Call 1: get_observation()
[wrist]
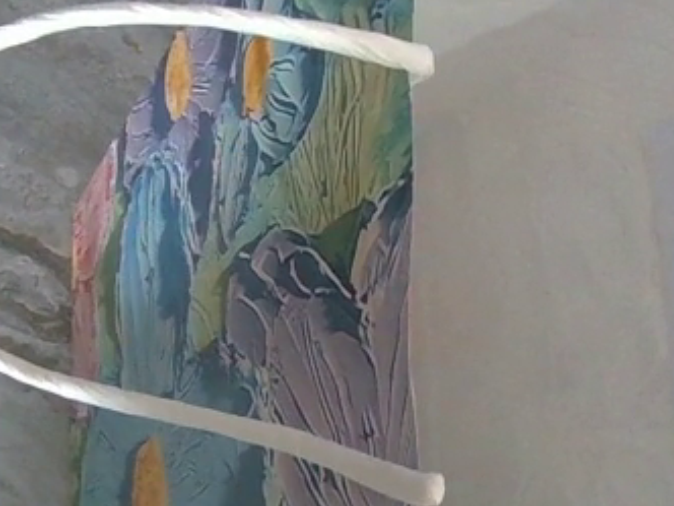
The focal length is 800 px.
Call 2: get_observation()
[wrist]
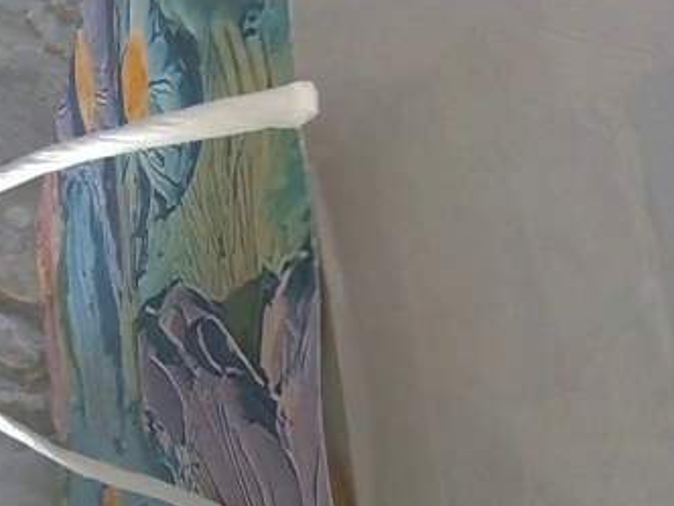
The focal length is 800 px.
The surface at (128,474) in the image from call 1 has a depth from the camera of 253 mm.
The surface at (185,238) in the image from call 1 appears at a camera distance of 218 mm.
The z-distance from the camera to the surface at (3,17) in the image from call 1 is 385 mm.
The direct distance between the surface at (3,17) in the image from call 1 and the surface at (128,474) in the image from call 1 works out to 243 mm.
